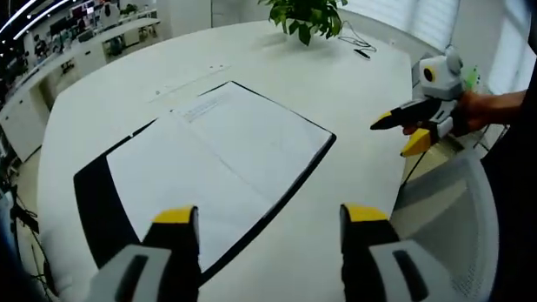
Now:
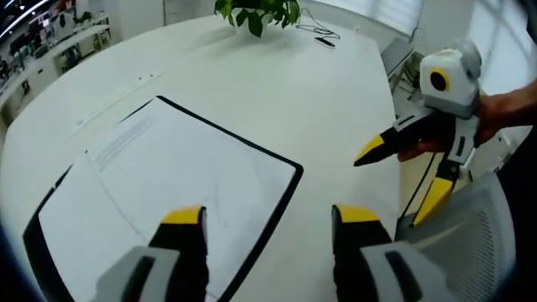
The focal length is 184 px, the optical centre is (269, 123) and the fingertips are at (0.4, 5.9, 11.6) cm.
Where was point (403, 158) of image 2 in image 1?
[407, 132]
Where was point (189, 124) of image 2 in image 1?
[260, 101]
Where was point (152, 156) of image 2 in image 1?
[234, 117]
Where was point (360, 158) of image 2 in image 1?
[374, 123]
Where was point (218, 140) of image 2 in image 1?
[280, 113]
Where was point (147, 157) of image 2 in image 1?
[230, 118]
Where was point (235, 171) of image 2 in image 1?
[293, 130]
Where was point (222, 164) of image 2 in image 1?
[284, 126]
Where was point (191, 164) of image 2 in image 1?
[263, 124]
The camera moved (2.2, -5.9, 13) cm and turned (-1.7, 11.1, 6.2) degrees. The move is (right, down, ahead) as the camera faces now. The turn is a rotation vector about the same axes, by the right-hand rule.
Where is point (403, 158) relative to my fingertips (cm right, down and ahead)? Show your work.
Same point in image 1: (407, 132)
Lens distortion: too large to triangulate
Depth by eye ≈ 19.3 cm
Right of the camera ≈ 17.9 cm
Down from the camera ≈ 4.7 cm
Offset = (right, down, depth) - fingertips = (17.9, 4.7, 19.3) - (0.4, 5.9, 11.6) = (17.5, -1.2, 7.7) cm
Between the fingers? no
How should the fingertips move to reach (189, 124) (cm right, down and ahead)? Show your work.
Same point in image 1: (260, 101)
Lens distortion: too large to triangulate
Depth by eye ≈ 27.3 cm
Right of the camera ≈ -12.6 cm
Down from the camera ≈ 0.0 cm
Offset = (right, down, depth) - fingertips = (-12.6, 0.0, 27.3) - (0.4, 5.9, 11.6) = (-13.0, -5.9, 15.7) cm
Between the fingers? no
